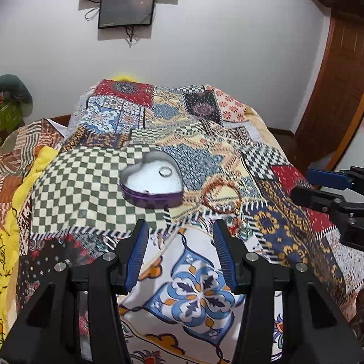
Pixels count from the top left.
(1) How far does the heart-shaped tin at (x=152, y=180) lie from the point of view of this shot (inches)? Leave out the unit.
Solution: 10.5
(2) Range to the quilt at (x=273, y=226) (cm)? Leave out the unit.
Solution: 21.9
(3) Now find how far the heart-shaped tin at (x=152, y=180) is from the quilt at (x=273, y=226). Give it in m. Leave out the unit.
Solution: 0.196
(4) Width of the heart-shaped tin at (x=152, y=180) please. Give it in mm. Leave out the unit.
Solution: 97
